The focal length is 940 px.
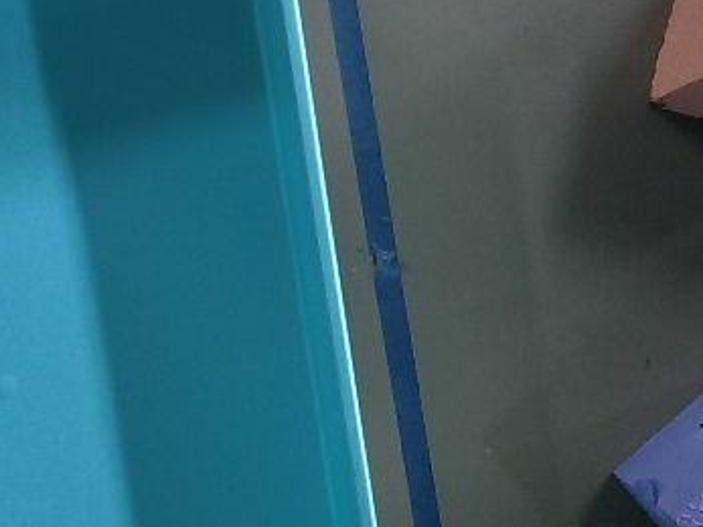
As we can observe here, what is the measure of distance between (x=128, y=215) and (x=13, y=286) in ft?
0.16

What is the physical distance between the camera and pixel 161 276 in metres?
0.34

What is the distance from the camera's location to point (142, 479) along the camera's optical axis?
0.34 metres

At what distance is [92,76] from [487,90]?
0.460ft

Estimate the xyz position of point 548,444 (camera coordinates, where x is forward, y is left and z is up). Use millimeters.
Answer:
(347, -72, -67)

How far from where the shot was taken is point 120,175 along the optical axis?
33.5 cm

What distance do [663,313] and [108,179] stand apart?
0.676ft

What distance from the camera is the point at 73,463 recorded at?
0.34m

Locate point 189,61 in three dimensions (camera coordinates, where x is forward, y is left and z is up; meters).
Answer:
(0.336, 0.057, 0.071)

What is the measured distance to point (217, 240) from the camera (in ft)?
1.11

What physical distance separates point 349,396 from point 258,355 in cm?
10.8

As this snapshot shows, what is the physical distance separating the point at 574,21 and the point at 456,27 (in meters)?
0.04

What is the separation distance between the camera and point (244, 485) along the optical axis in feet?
1.11

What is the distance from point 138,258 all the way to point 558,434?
0.17 metres

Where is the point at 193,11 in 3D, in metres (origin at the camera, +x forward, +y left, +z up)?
(0.335, 0.056, 0.089)

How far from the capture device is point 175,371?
337mm

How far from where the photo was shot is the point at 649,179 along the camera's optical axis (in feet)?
1.14

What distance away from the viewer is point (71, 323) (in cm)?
33.5
